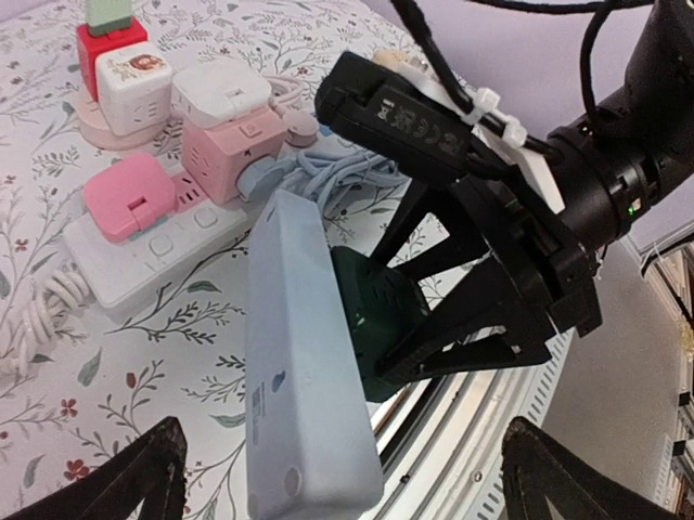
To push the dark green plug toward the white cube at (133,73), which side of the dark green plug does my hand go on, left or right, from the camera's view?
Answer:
Right.
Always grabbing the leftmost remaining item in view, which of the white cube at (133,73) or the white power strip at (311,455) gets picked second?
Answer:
The white power strip.
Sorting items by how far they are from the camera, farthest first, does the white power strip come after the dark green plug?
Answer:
Yes.
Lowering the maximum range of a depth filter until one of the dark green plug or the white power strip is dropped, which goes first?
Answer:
The dark green plug.
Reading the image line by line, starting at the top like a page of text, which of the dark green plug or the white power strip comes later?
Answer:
The white power strip.
